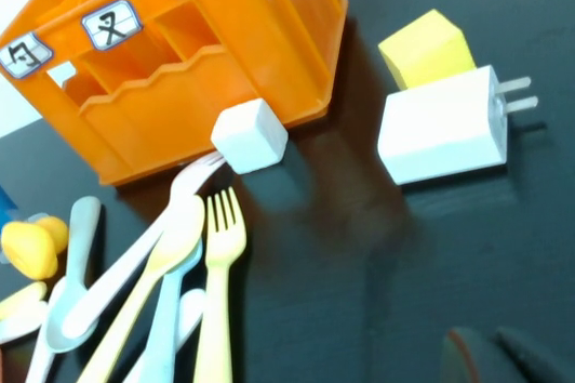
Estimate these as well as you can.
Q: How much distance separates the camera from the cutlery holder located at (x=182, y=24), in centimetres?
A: 40.2 centimetres
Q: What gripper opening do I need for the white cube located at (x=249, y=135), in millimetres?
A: 42 millimetres
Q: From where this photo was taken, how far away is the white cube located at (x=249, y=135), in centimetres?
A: 40.9 centimetres
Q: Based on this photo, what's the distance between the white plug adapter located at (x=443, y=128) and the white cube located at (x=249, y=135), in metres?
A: 0.129 metres
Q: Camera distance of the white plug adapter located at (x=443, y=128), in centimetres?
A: 31.7 centimetres
